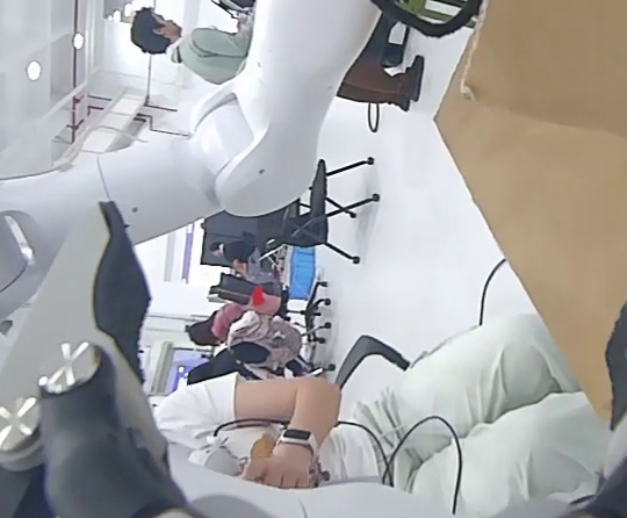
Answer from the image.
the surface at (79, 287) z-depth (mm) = 104
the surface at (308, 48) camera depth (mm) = 361
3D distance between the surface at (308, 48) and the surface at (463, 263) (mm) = 2049
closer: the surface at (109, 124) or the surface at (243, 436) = surface at (243, 436)
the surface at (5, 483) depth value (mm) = 82
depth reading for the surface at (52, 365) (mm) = 87
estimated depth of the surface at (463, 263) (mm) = 2309
